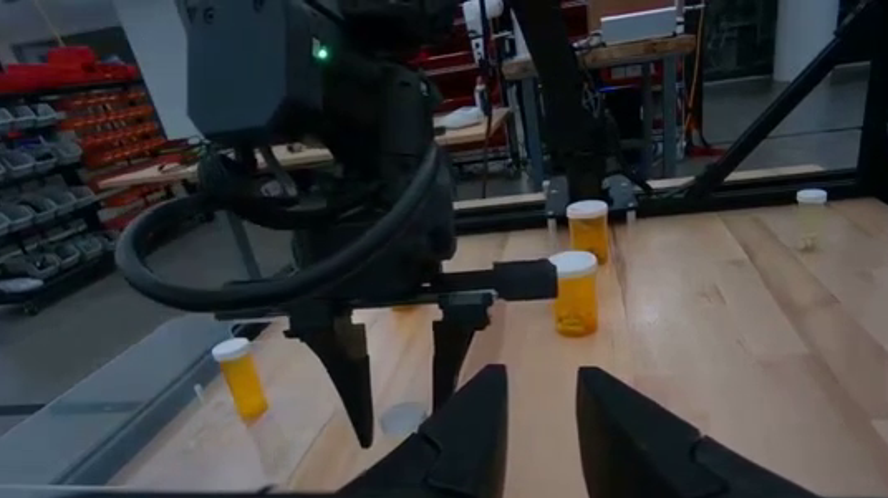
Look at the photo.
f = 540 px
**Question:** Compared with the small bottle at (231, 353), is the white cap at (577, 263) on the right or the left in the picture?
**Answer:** Right.

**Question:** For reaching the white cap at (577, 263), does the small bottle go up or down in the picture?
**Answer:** Up.

